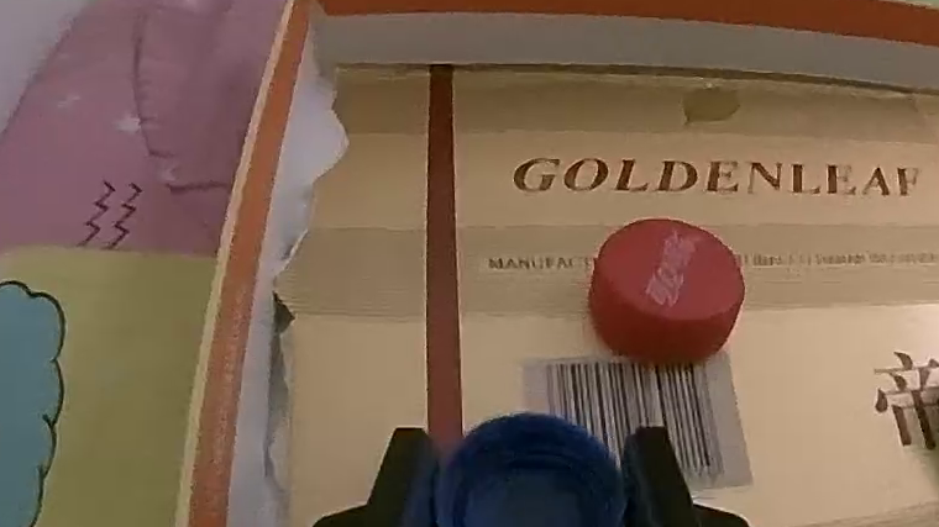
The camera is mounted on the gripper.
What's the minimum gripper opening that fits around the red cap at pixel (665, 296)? 29 mm or so.
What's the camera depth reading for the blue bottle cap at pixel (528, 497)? 121 mm.
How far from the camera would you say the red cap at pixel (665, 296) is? I'd estimate 139 mm.
